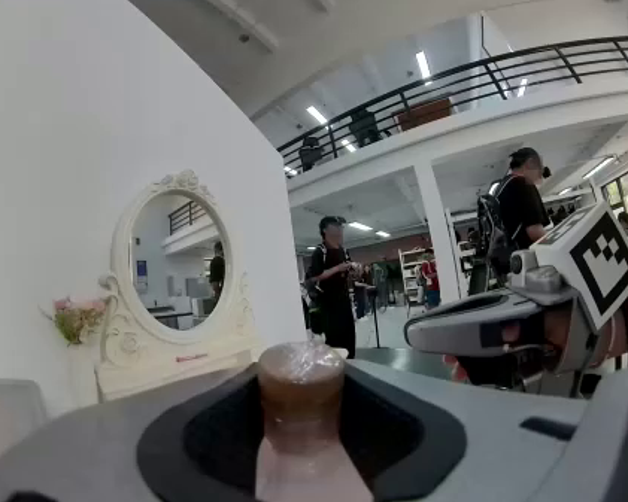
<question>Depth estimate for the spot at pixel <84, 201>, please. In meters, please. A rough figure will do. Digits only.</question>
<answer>0.52</answer>
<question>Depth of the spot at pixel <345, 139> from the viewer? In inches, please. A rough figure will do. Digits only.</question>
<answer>147</answer>
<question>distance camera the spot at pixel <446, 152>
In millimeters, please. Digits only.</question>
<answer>2494</answer>
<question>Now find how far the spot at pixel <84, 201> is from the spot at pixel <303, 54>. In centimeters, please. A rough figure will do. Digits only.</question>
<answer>495</answer>
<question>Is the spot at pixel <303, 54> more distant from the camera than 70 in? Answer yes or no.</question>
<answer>Yes.</answer>
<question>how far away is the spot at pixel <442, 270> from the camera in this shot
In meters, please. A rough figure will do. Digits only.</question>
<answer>2.56</answer>
